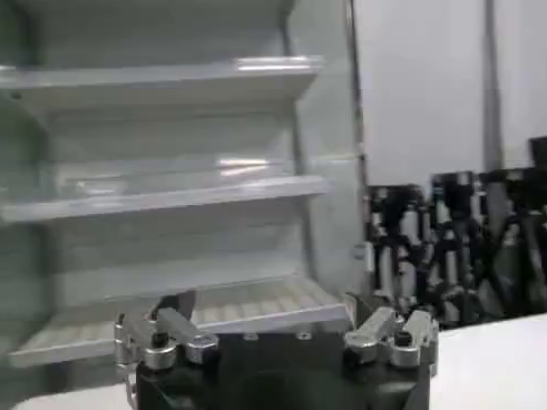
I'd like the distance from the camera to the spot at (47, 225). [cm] ~118.3cm
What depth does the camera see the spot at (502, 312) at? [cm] ~145.7cm
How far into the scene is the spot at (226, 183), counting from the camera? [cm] ~137.2cm
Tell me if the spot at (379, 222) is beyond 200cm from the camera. no
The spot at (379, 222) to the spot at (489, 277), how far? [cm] ~50.8cm
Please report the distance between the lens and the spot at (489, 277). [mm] ~1424mm
